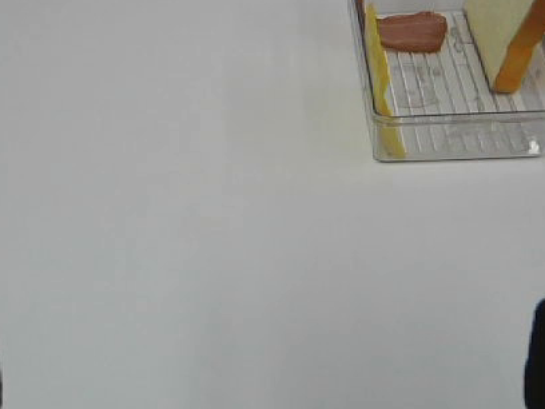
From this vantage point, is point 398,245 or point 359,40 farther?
point 359,40

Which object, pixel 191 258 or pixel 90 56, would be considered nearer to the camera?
pixel 191 258

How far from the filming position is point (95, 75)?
1.750 feet

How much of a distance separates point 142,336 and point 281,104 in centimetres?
21.2

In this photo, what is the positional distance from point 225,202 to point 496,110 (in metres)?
0.22

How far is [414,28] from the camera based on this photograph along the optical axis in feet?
1.81

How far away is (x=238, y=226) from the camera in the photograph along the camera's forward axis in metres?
0.44

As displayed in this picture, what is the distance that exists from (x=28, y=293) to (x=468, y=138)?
306 mm

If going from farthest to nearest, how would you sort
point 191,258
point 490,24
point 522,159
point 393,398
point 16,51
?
point 16,51 → point 490,24 → point 522,159 → point 191,258 → point 393,398

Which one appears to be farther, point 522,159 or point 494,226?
point 522,159

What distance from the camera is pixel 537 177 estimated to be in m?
0.46

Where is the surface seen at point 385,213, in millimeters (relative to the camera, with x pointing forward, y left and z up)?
(442, -75, -6)

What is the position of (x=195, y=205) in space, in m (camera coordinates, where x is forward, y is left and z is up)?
(0.450, 0.053, 0.000)

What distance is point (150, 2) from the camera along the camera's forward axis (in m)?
0.59

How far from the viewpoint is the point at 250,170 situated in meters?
0.47

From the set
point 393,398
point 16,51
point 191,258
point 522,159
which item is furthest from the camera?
point 16,51

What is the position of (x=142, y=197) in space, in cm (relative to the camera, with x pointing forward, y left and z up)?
(45.5, 9.0, 0.5)

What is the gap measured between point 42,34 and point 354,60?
271mm

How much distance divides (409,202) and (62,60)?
310 mm

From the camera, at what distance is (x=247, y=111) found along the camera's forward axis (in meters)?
0.51

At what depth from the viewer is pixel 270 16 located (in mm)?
578

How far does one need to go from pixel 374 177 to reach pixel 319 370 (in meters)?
0.15

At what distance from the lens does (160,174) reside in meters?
0.47
